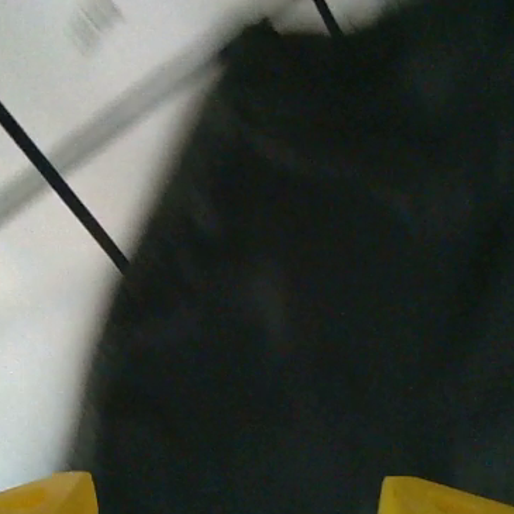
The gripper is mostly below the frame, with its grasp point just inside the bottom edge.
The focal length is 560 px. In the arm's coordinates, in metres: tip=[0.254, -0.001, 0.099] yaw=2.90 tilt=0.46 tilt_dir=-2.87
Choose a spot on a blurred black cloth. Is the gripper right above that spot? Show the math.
Blurred black cloth: at (345, 310)
Spot straight below the gripper: (120, 341)
Error right in the image ~ 0.082 m
Error up in the image ~ 0.003 m
Image right, in the arm's axes = (cos(yaw), sin(yaw)) = (cos(2.90), sin(2.90)) = (-0.971, 0.239)
Image up, in the arm's axes = (-sin(yaw), cos(yaw)) = (-0.239, -0.971)
Move = error right * image right + error up * image up = 0.082 * (-0.971, 0.239) + 0.003 * (-0.239, -0.971) = (-0.080, 0.017) m
Target = tip + move = (0.254, -0.001) + (-0.080, 0.017) = (0.174, 0.016) m
Length of the move = sqrt((-0.080)**2 + 0.017**2) = 0.082 m
Lined up (within 0.02 m)? 0.082 >= 0.02, so no
